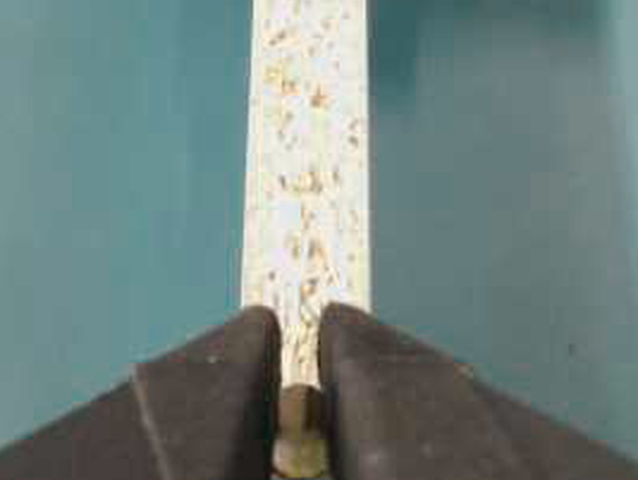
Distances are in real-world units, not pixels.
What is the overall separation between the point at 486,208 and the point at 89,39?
0.069 metres

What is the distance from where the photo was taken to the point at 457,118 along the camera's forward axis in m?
0.236

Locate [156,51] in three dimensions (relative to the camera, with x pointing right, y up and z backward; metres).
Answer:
(-0.026, 0.030, -0.245)

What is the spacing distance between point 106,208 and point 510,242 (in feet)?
0.196

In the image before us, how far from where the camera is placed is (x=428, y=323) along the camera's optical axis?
0.219 meters

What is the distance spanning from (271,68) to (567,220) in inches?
2.65

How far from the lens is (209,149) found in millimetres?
236

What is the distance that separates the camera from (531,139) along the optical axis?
0.766ft

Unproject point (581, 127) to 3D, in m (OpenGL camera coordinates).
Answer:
(0.039, 0.017, -0.234)

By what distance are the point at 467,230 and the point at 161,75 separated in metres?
0.055

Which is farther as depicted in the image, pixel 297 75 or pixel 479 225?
pixel 479 225

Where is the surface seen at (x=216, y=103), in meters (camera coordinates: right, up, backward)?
(-0.016, 0.021, -0.240)

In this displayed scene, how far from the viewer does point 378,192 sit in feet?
0.756

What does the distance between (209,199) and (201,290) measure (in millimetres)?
15

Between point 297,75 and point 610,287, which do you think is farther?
point 610,287

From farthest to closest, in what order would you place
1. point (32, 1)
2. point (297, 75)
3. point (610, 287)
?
point (32, 1)
point (610, 287)
point (297, 75)

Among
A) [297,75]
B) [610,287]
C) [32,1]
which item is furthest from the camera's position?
[32,1]

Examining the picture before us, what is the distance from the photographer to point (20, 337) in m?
0.221

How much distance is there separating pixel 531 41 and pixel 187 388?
0.138 metres

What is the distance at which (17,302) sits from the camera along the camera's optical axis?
224mm

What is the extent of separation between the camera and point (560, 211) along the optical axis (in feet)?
0.745

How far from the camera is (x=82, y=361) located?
21.8 centimetres
